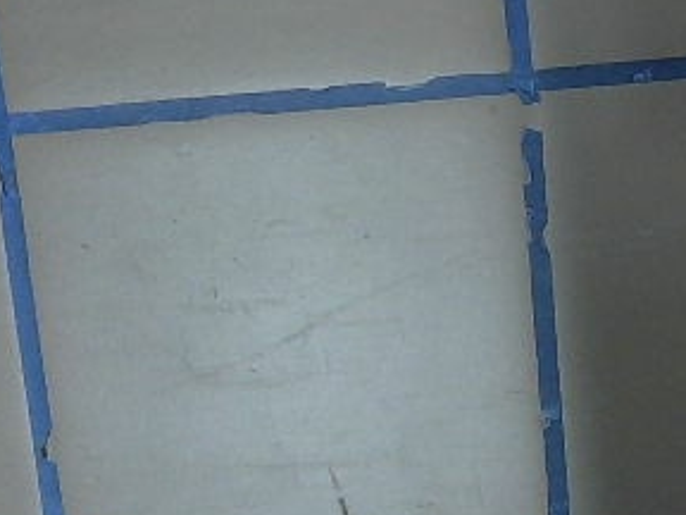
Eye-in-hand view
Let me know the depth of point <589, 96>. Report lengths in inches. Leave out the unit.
19.1
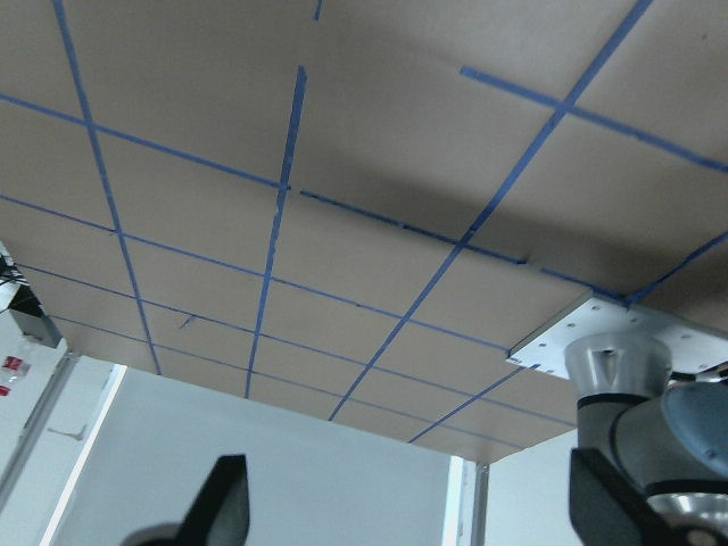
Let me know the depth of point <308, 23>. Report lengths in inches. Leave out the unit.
18.2
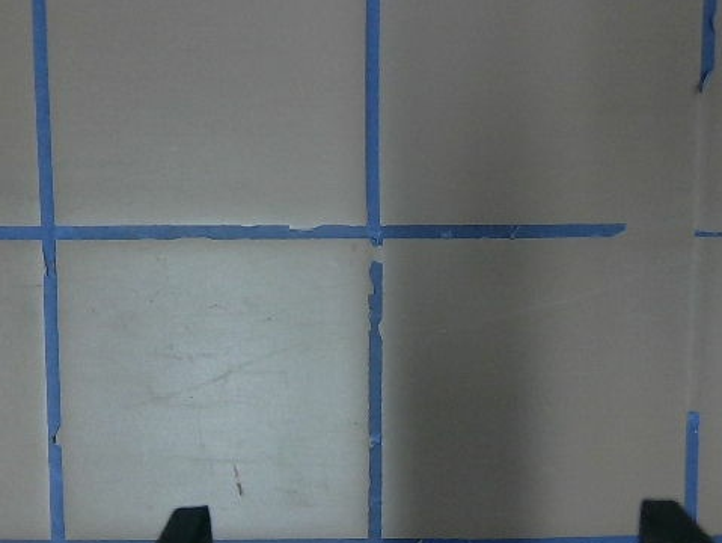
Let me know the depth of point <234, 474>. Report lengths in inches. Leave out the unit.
20.9
